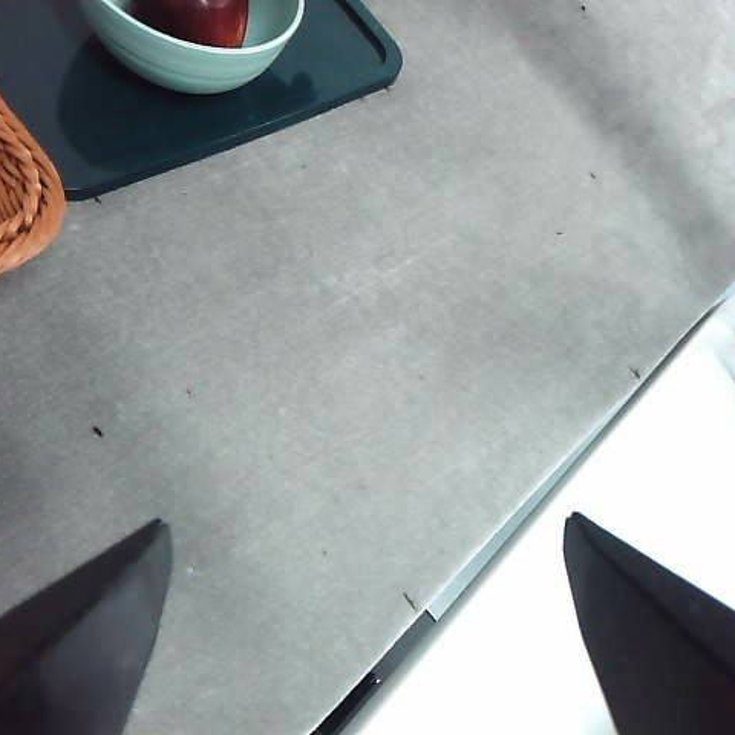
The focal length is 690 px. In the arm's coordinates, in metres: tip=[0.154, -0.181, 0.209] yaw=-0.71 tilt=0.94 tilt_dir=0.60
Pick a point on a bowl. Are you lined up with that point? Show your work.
Bowl: at (199, 63)
Going straight down, the gripper lands at: (210, 676)
Gap right in the image ~ -0.047 m
Gap up in the image ~ 0.266 m
Image right, in the arm's axes = (cos(yaw), sin(yaw)) = (cos(-0.71), sin(-0.71)) = (0.758, -0.652)
Image up, in the arm's axes = (-sin(yaw), cos(yaw)) = (0.652, 0.758)
Move = gap right * image right + gap up * image up = -0.047 * (0.758, -0.652) + 0.266 * (0.652, 0.758) = (0.138, 0.232) m
Target = tip + move = (0.154, -0.181) + (0.138, 0.232) = (0.292, 0.051) m
Length of the move = sqrt(0.138**2 + 0.232**2) = 0.270 m
Lined up (within 0.02 m)? 0.270 >= 0.02, so no
